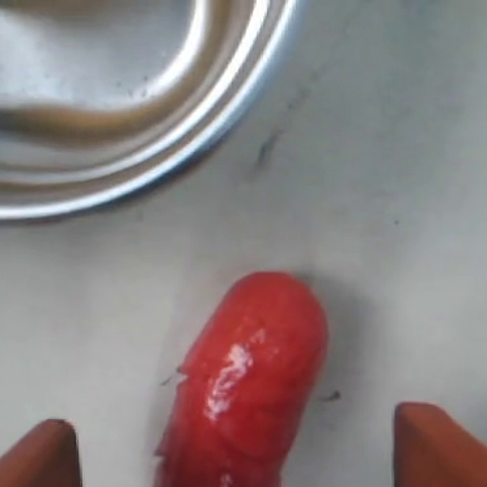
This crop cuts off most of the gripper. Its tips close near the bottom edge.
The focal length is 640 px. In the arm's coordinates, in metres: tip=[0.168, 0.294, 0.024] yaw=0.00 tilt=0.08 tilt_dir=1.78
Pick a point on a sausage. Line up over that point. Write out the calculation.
Sausage: pixel (237, 444)
Spot straight below the gripper: (241, 448)
Gap right in the image ~ 0.000 m
Gap up in the image ~ 0.001 m
Image right, in the arm's axes = (cos(yaw), sin(yaw)) = (cos(0.00), sin(0.00)) = (1.000, 0.000)
Image up, in the arm's axes = (-sin(yaw), cos(yaw)) = (0.000, 1.000)
Move = gap right * image right + gap up * image up = 0.000 * (1.000, 0.000) + 0.001 * (0.000, 1.000) = (0.000, 0.001) m
New position = tip + move = (0.168, 0.294) + (0.000, 0.001) = (0.168, 0.295) m
Distance to move = sqrt(0.000**2 + 0.001**2) = 0.001 m
Lined up before moving (within 0.02 m)? 0.001 < 0.02, so yes
